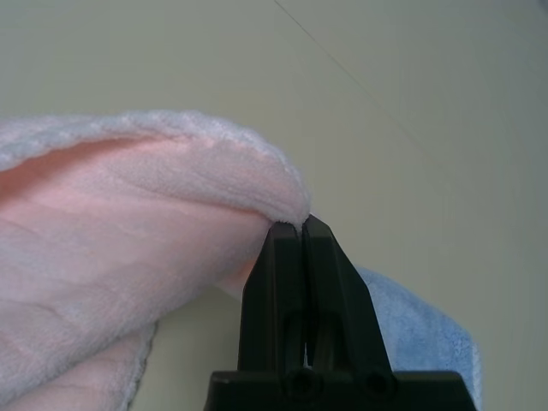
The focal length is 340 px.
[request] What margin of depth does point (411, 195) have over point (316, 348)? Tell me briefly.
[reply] Estimated 19 cm.
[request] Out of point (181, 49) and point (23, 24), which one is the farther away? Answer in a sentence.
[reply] Point (181, 49) is the farther one.
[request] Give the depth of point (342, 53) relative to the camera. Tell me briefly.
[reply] Around 29 cm.
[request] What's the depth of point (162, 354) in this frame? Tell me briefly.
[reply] Somewhere near 16 cm.
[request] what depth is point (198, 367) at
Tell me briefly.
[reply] 17 cm from the camera.
